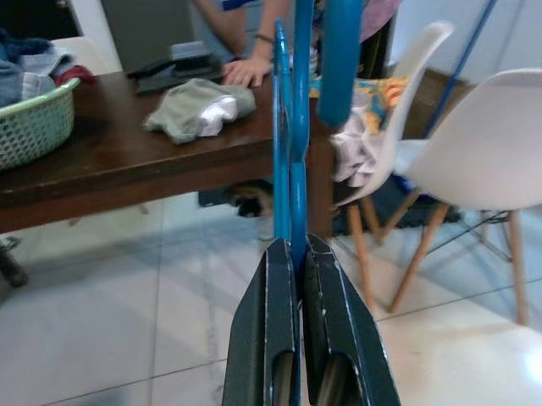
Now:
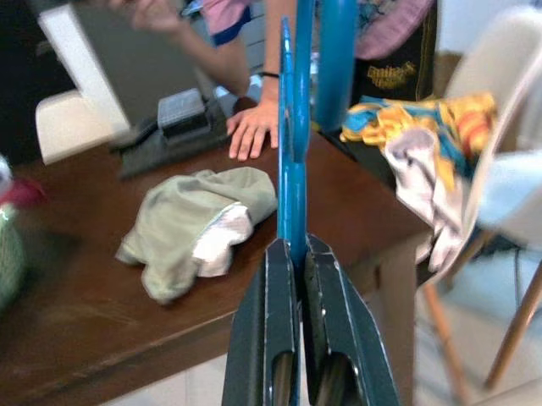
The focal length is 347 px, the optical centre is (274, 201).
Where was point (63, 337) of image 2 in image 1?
[109, 156]
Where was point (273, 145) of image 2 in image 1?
[256, 84]
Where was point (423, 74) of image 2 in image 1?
[380, 66]
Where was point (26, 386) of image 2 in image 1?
[90, 172]
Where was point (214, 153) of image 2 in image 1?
hidden
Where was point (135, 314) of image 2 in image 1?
[157, 149]
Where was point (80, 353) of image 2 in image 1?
[122, 162]
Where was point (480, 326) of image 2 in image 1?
[397, 273]
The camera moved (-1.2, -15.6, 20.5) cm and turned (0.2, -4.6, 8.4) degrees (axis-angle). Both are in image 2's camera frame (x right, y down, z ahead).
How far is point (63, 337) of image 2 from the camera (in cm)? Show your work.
In image 1: (109, 156)
Lens distortion: small
With the camera's turn undone = (109, 156) rotated by (-0.2, 4.6, -8.4) degrees = (137, 180)
Disparity in y = 180 − 337 = -157 px
Pixels from centre = 180 − 201 = -21 px
Depth = (focal length × move down − pixels from centre × move ahead) ÷ disparity = (347 × (-15.6) − (-21) × 20.5) ÷ (-157) = (-5413.2 − (-430.5)) ÷ (-157) = -4982.7 ÷ (-157) = 31.7 cm
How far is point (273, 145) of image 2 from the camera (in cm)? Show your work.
In image 1: (256, 84)
Lens distortion: small
With the camera's turn undone = (256, 84) rotated by (-0.2, 4.6, -8.4) degrees = (267, 88)
Disparity in y = 88 − 145 = -57 px
Pixels from centre = 88 − 201 = -113 px
Depth = (focal length × move down − pixels from centre × move ahead) ÷ disparity = (347 × (-15.6) − (-113) × 20.5) ÷ (-57) = (-5413.2 − (-2316.5)) ÷ (-57) = -3096.7 ÷ (-57) = 54.3 cm
